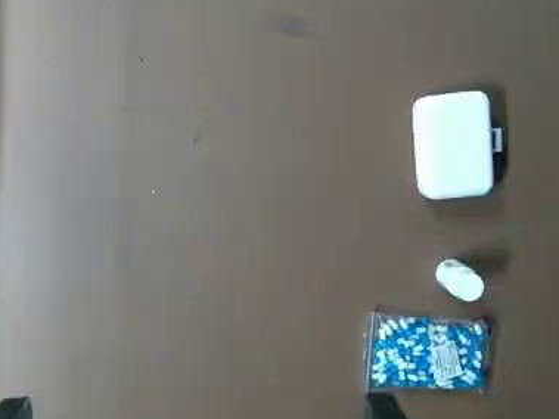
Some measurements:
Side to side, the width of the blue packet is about 8.2 centimeters.
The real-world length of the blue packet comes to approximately 14.0 centimeters.
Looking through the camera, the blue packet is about 64.3 centimeters away.
